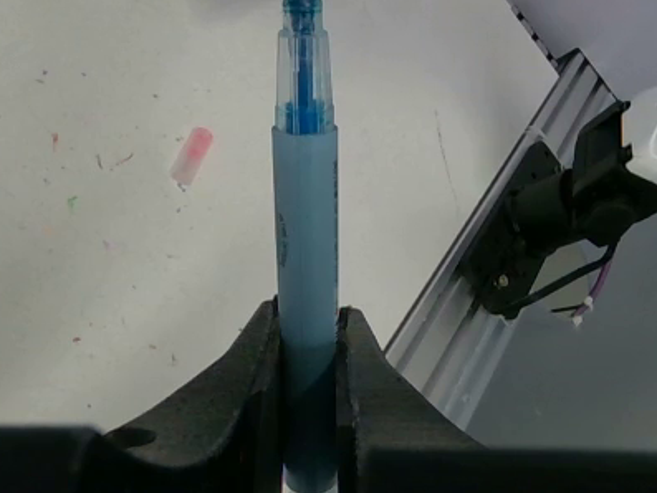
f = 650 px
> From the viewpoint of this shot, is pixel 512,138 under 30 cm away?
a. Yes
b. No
b
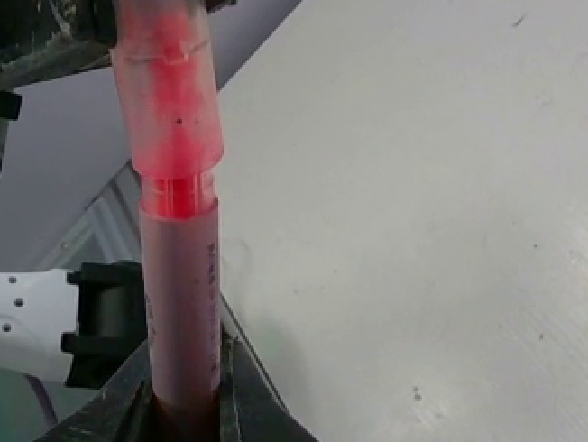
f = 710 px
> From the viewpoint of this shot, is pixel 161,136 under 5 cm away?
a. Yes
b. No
b
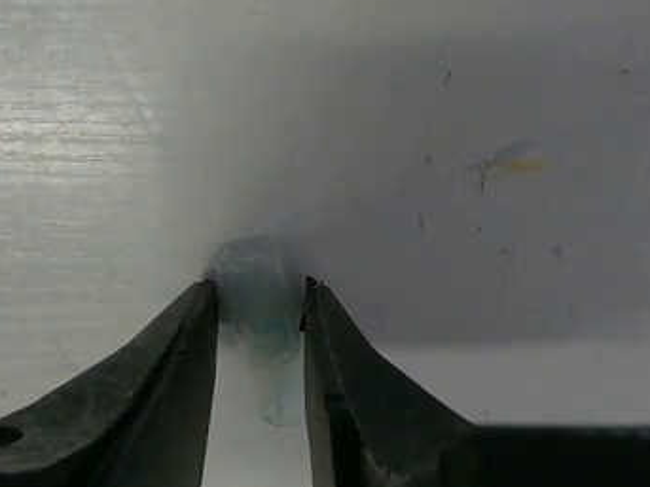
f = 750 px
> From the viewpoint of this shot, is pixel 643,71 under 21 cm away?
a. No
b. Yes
b
